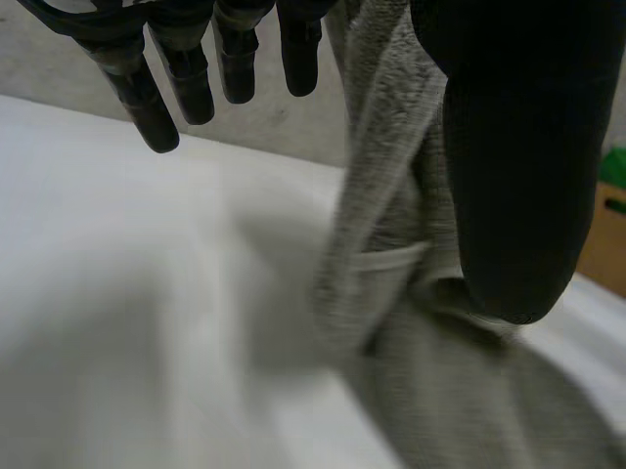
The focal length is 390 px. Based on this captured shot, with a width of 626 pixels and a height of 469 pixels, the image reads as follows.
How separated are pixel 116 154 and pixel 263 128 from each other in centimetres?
29.5

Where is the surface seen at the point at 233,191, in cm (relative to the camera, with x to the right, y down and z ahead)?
(-11.2, -6.4, 53.3)

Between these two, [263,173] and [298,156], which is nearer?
[263,173]

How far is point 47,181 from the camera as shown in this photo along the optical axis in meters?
0.396

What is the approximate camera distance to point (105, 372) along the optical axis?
0.245m

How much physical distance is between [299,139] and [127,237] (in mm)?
473

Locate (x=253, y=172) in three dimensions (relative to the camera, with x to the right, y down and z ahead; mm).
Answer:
(-98, -106, 625)

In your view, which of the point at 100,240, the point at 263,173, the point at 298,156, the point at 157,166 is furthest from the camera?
the point at 298,156

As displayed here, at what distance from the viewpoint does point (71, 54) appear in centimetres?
56.0

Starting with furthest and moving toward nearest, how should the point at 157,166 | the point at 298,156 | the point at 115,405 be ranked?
the point at 298,156 → the point at 157,166 → the point at 115,405

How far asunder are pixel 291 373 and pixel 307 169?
502 mm

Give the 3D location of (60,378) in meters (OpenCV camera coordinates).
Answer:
(-0.154, 0.086, 0.231)

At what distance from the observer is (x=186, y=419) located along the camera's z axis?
9.48 inches

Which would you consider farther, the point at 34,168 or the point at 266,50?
the point at 266,50

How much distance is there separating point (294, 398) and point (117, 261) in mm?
191

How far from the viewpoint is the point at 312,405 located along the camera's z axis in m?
0.288

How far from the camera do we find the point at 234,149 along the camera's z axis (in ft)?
2.264

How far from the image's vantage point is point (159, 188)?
1.538 ft

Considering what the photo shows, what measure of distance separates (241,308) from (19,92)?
503 mm

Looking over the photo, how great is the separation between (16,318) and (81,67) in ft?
1.538

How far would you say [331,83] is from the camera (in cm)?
73.8

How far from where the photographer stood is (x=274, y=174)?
2.157 ft

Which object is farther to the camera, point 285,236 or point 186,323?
point 285,236
